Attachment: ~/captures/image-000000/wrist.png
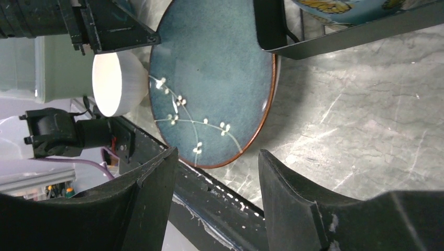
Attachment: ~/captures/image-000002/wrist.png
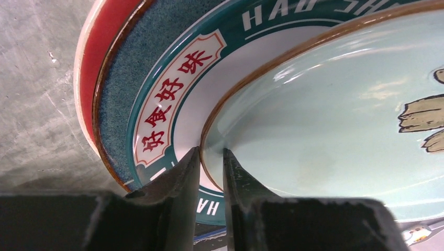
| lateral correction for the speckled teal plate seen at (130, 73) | left |
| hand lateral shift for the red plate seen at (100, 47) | left 4.4 centimetres |
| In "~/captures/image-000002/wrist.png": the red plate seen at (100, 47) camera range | 9.3 centimetres |
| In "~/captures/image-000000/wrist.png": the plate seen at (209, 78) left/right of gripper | left |
